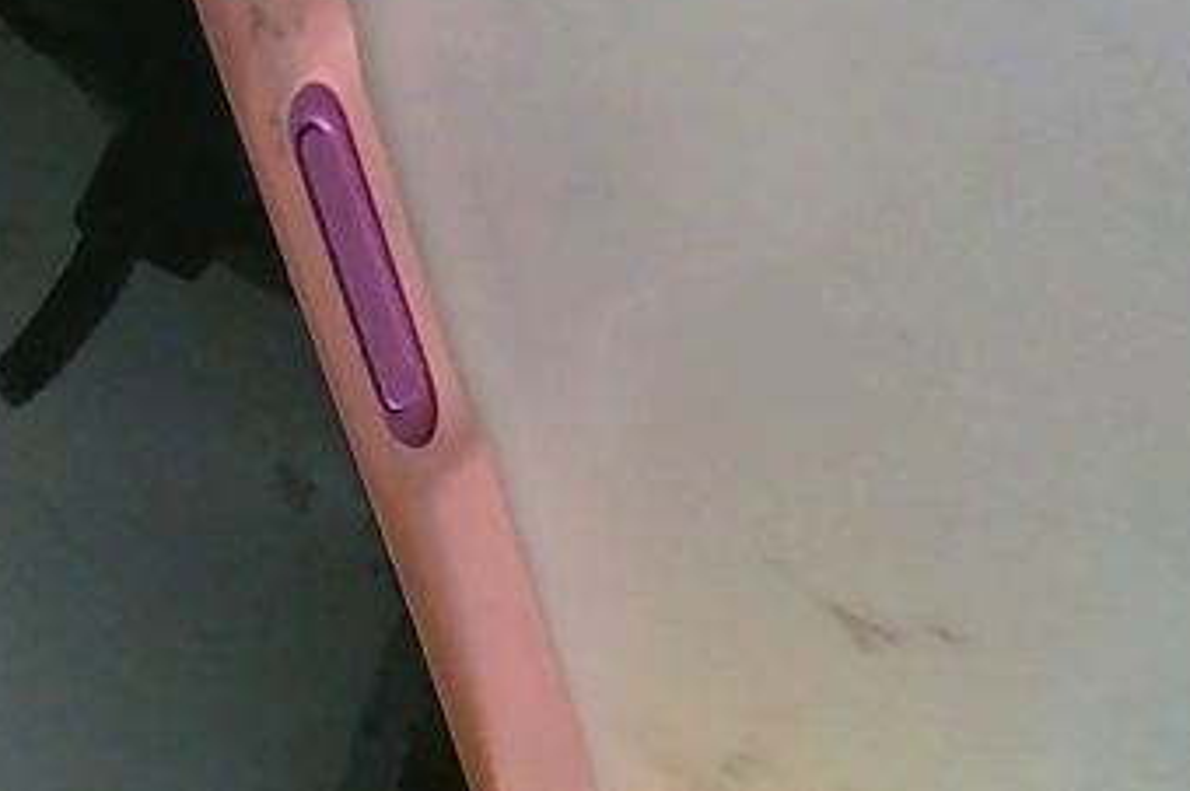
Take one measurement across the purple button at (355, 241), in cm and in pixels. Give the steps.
Real size ≈ 2.1 cm
Opposite edges: (305, 89), (422, 441)
Size in pixels = √((422 - 305)² + (441 - 89)²) = 371 px
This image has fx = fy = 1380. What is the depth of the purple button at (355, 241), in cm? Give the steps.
Distance = focal length · real size / size in pixels = 1380 · 2.1 / 371 = 7.8 cm
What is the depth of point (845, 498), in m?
0.074
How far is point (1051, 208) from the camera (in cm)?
6.2
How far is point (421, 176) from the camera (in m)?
0.081
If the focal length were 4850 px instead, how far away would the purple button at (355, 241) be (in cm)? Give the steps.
Distance = focal length · real size / size in pixels = 4850 · 2.1 / 371 = 27.5 cm
